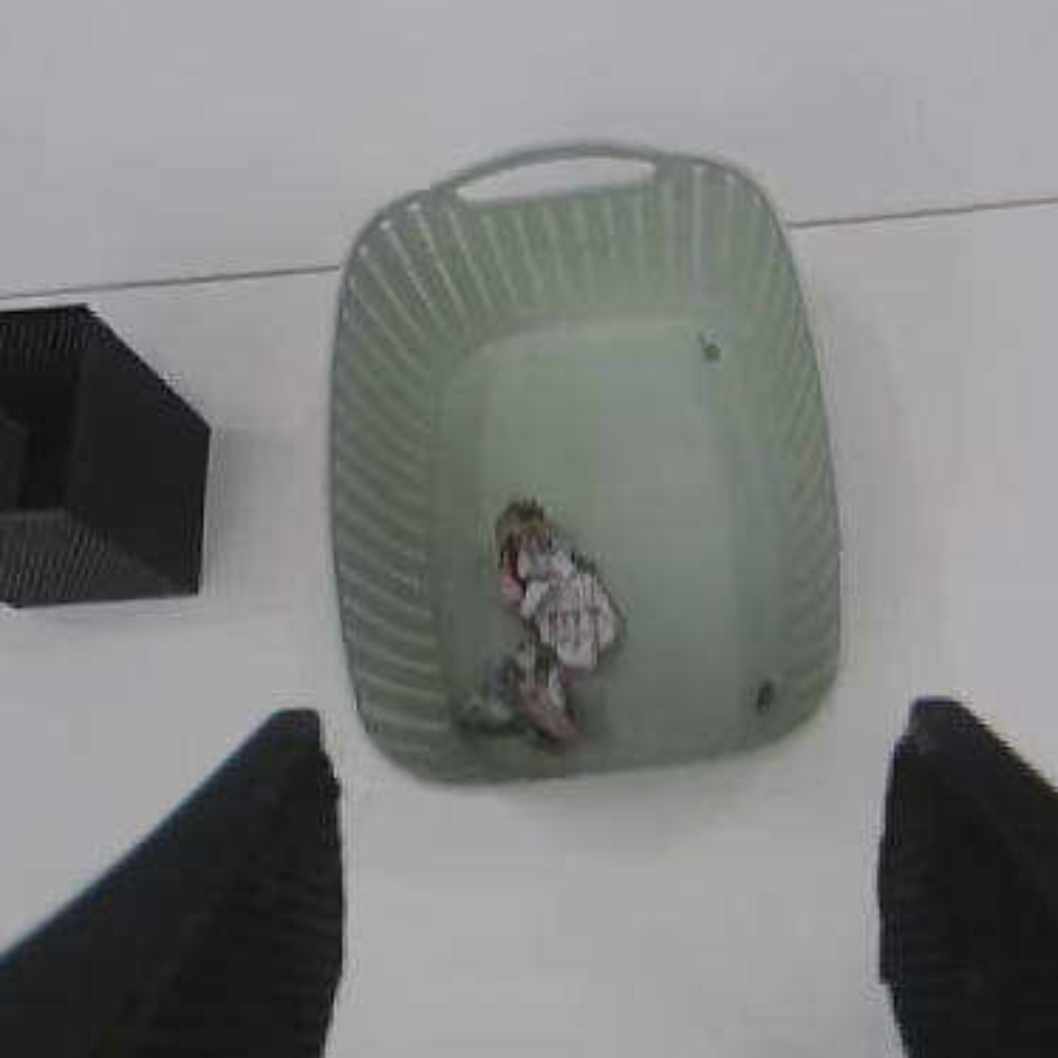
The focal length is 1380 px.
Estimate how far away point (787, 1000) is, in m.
0.455
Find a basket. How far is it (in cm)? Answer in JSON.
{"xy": [400, 394], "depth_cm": 49.9}
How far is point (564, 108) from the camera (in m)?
0.579
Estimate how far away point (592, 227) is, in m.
0.494
